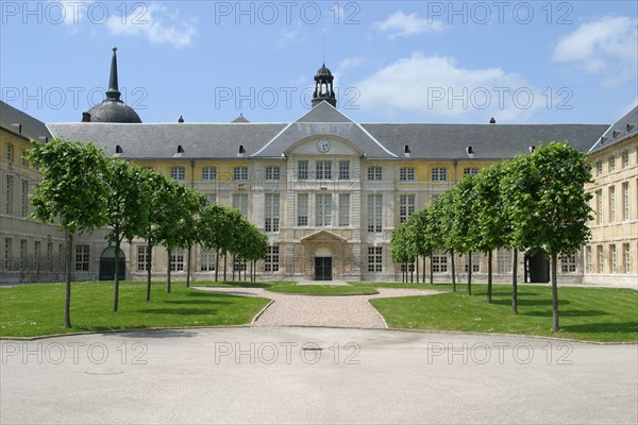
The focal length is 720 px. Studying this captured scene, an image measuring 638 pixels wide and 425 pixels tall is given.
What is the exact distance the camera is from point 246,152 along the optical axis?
72.3 meters

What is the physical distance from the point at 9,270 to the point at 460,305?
38.6 metres

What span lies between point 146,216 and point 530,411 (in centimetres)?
1880

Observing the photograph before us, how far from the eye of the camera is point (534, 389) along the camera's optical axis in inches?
514

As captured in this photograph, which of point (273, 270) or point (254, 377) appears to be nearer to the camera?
point (254, 377)

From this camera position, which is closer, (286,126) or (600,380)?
(600,380)

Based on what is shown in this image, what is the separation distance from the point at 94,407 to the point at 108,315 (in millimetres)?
15110

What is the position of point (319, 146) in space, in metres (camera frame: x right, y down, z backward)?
(0.05, -6.46, -70.06)

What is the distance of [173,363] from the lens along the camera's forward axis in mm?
15711

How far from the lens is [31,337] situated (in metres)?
19.9

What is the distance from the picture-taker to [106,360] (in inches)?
632

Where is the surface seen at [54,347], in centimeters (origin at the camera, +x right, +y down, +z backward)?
(-668, 343, -1822)

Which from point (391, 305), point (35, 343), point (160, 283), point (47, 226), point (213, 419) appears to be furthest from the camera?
point (47, 226)

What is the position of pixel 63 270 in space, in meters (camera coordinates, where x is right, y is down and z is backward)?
(-23.45, 5.31, -66.06)

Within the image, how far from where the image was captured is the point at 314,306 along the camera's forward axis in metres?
31.4

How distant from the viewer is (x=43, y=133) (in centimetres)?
6962

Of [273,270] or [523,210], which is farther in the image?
[273,270]

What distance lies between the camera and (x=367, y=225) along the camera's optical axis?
234 ft

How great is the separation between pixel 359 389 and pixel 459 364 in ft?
13.2

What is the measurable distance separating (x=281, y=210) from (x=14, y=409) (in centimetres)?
6032

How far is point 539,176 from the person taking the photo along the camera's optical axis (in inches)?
933

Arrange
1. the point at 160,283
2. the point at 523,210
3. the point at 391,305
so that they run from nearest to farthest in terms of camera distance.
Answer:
the point at 523,210
the point at 391,305
the point at 160,283

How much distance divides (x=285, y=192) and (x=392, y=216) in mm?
10858
